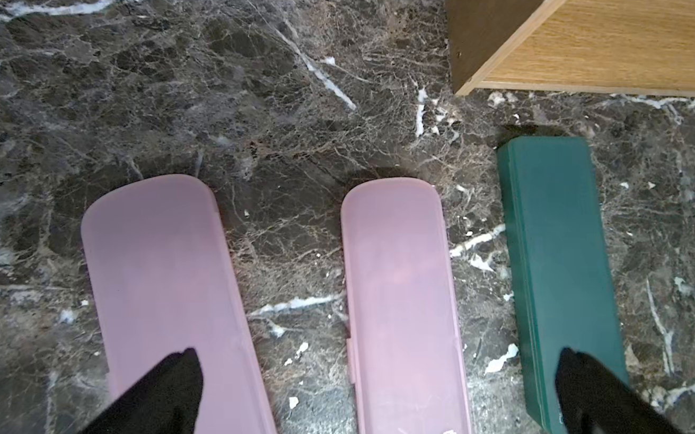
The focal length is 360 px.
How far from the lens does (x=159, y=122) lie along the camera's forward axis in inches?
10.21

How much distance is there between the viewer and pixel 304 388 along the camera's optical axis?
25.6 centimetres

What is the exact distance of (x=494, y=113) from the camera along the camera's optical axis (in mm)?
285

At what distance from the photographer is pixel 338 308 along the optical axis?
0.859ft

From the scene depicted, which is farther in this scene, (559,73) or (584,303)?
(559,73)

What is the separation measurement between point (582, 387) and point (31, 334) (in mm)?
290

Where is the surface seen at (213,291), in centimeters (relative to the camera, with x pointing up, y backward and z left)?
(-4.1, -23.8, 8.1)

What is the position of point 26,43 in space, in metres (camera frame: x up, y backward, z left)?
(0.112, -0.255, 0.217)

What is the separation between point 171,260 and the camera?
0.777 ft

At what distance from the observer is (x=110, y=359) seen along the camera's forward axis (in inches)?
9.06

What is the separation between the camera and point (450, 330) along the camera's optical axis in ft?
0.815

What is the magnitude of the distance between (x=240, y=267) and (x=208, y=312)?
3.3cm

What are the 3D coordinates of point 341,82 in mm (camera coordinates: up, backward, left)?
(100, -274, 4)

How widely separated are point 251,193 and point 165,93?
9.1 cm

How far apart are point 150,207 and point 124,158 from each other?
0.147 feet

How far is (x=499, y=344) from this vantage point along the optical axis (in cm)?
26.9

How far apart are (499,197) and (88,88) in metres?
0.309

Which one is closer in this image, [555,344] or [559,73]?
[555,344]

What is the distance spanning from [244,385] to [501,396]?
178mm

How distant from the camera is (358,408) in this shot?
245 millimetres
